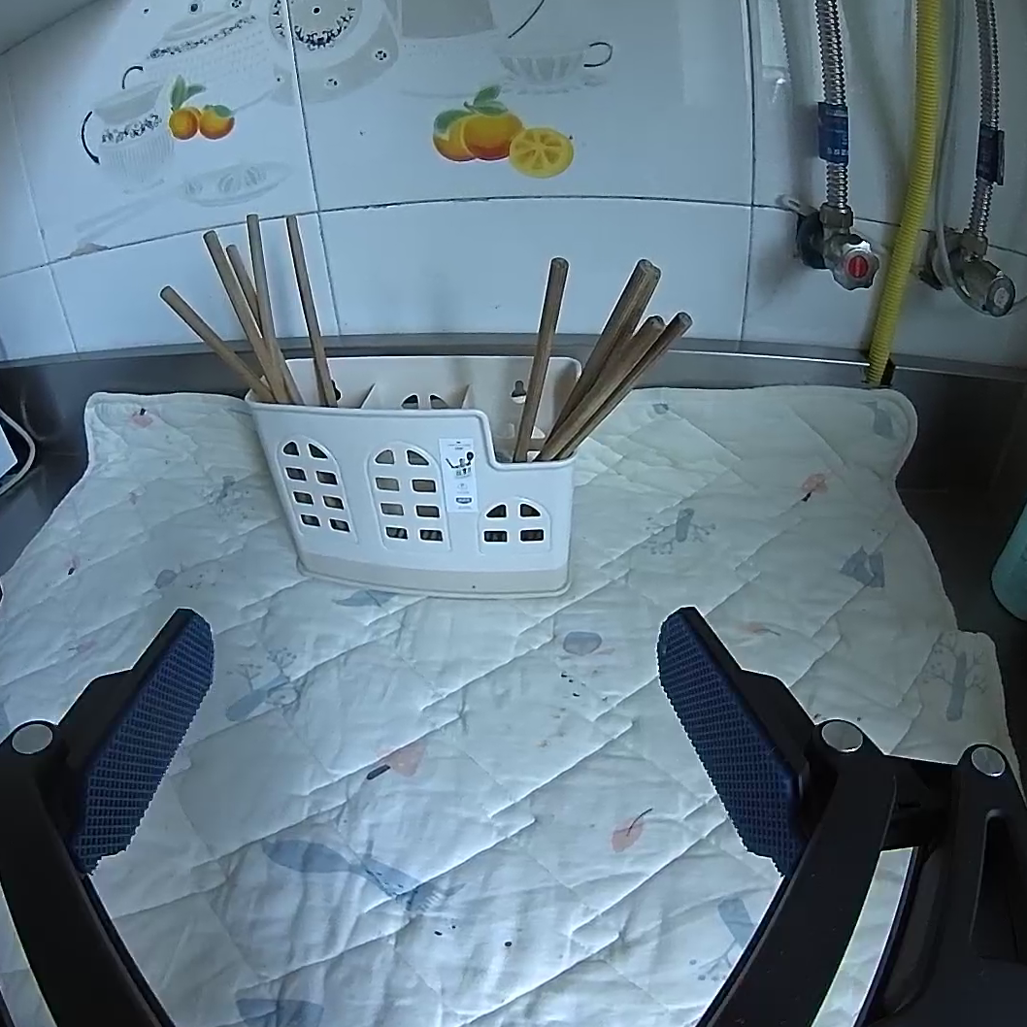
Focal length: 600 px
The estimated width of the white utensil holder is 186mm.
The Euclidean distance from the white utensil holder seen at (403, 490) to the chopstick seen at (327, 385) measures 93mm.
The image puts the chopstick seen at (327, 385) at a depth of 389mm.
